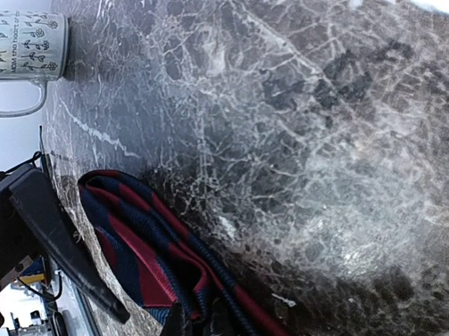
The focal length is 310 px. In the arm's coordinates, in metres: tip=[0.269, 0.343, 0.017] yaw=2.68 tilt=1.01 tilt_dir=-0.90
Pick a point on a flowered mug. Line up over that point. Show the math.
Flowered mug: at (12, 54)
Where the gripper would land: (219, 303)
Gap right in the picture ~ -0.273 m
Gap up in the picture ~ 0.149 m
Picture right, in the arm's axes = (cos(yaw), sin(yaw)) = (cos(2.68), sin(2.68)) = (-0.895, 0.445)
Picture up, in the arm's axes = (-sin(yaw), cos(yaw)) = (-0.445, -0.895)
Move = gap right * picture right + gap up * picture up = -0.273 * (-0.895, 0.445) + 0.149 * (-0.445, -0.895) = (0.178, -0.255) m
Goal = tip + move = (0.269, 0.343) + (0.178, -0.255) = (0.447, 0.088) m
Distance to move = sqrt(0.178**2 + (-0.255)**2) = 0.311 m
Lined up to begin with (within 0.02 m)? 0.311 >= 0.02, so no
